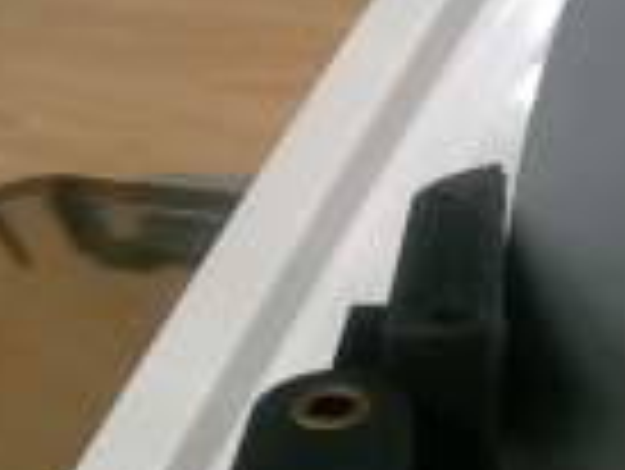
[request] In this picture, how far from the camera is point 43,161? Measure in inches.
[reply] 21.0 in
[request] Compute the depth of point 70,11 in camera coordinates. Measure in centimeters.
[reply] 63.9 cm
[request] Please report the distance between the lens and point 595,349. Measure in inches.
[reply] 3.5 in
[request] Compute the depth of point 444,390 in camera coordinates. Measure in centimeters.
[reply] 7.6 cm
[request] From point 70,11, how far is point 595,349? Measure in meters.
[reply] 0.595 m
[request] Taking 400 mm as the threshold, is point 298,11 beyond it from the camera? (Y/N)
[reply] Y
